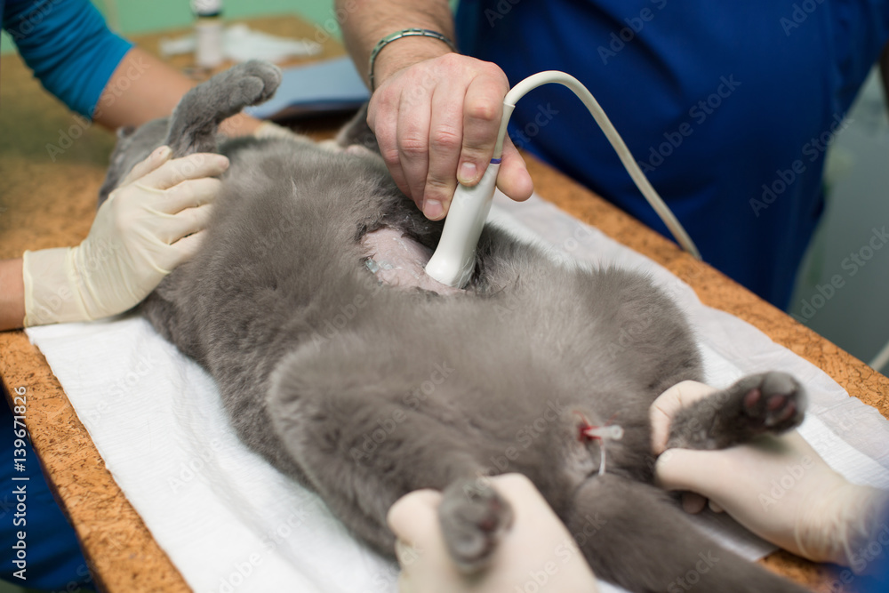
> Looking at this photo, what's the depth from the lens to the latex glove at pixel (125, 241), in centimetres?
Looks like 48.3 cm.
